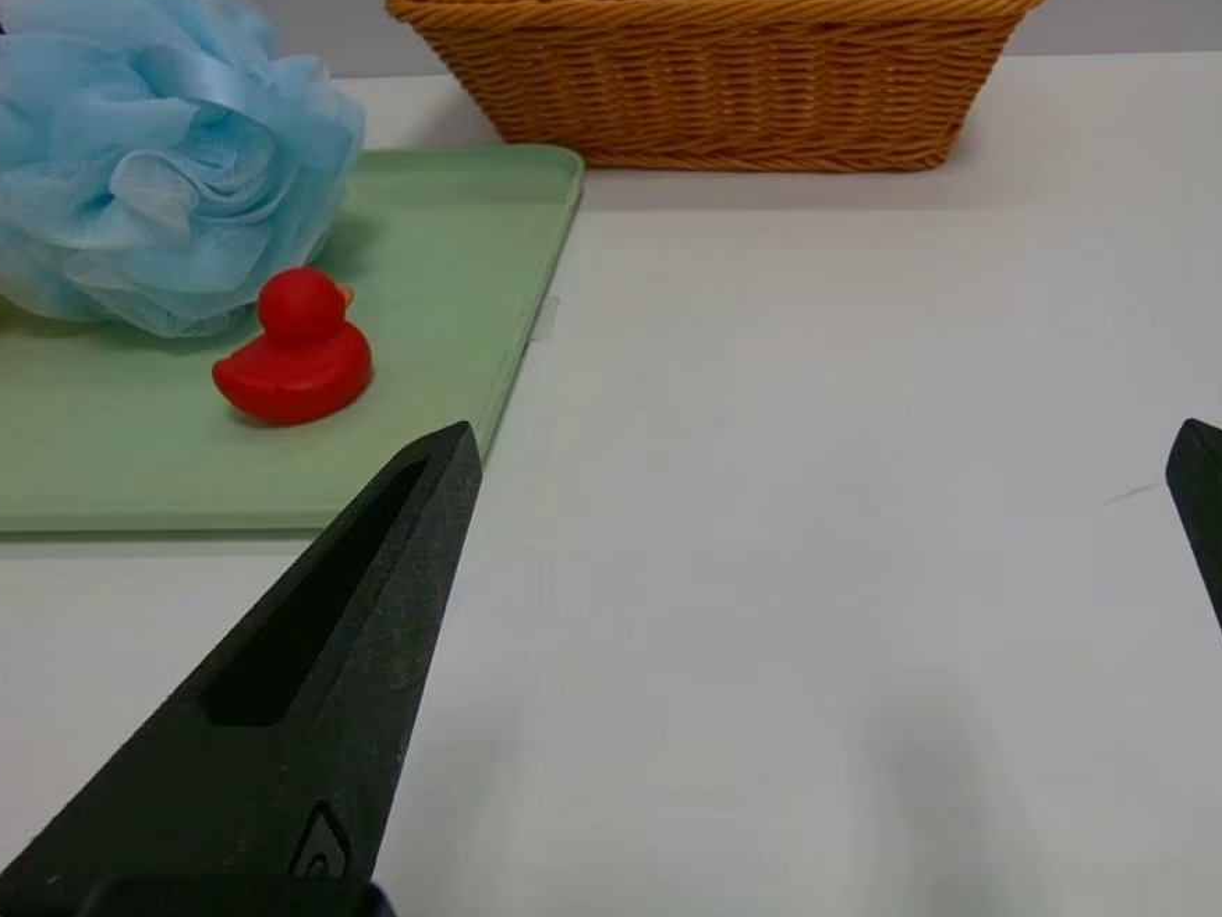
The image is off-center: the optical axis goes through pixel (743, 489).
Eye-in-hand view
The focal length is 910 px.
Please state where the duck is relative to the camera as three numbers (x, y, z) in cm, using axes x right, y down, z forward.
(-14.9, -4.4, 29.7)
